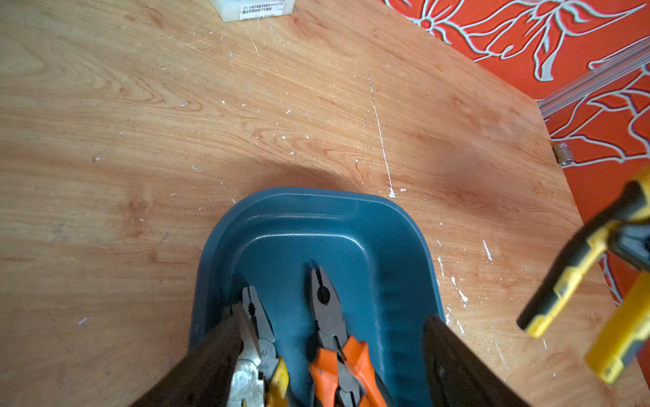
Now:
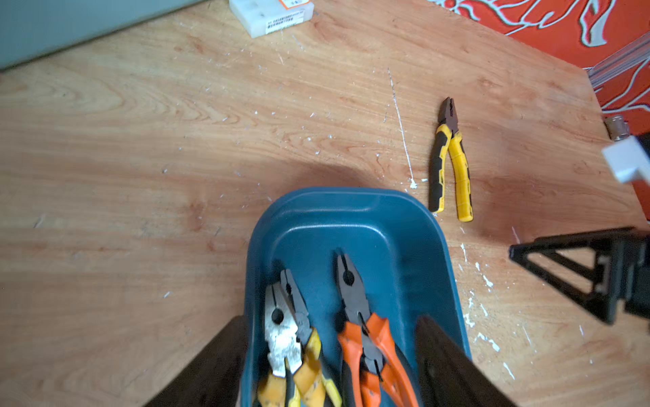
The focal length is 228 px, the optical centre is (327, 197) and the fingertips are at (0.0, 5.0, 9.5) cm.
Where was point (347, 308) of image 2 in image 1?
[321, 331]
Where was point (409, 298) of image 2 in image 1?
[388, 317]
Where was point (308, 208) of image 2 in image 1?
[279, 214]
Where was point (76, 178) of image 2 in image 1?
out of view
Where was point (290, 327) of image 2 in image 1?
[251, 360]
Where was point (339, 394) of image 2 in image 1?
out of view
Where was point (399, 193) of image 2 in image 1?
[383, 200]
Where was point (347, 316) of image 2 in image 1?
[321, 341]
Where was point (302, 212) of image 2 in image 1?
[271, 218]
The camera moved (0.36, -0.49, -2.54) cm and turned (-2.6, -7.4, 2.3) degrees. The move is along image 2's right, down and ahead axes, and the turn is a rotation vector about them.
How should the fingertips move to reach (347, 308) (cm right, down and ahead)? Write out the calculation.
Same point in image 1: (321, 331)
Lens distortion: small
Without the rotation = (321, 331) rotated by (2.6, 7.4, -2.3) degrees = (355, 318)
Shift in y = 318 - 308 = 10 px
Pixels from centre = 318 - 197 = 121 px
Depth = (focal length * move down - pixels from centre * move ahead) / shift = (228 * (-0.49) - 121 * (-2.54)) / 10 = (-111.72 - (-307.34)) / 10 = 195.62 / 10 = 19.6 cm
Right of the camera ≈ 1.7 cm
Down from the camera ≈ 8.9 cm
Offset = (right, down, depth) - fingertips = (1.7, 8.9, 19.6) - (0.0, 5.0, 9.5) = (1.7, 3.9, 10.1) cm
Between the fingers? no
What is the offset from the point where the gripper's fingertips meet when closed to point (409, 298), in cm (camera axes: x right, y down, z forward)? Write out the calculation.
Same point in image 1: (388, 317)
Lens distortion: small
Without the rotation = (388, 317) rotated by (2.6, 7.4, -2.3) degrees = (424, 306)
Shift in x = 424 - 409 = 15 px
Pixels from centre = 424 - 327 = 97 px
Depth = (focal length * move right - pixels from centre * move ahead) / shift = (228 * 0.36 - 97 * (-2.54)) / 15 = (82.08 - (-246.38)) / 15 = 328.46 / 15 = 21.9 cm
Right of the camera ≈ 7.8 cm
Down from the camera ≈ 9.1 cm
Offset = (right, down, depth) - fingertips = (7.8, 9.1, 21.9) - (0.0, 5.0, 9.5) = (7.8, 4.1, 12.4) cm
Between the fingers? no
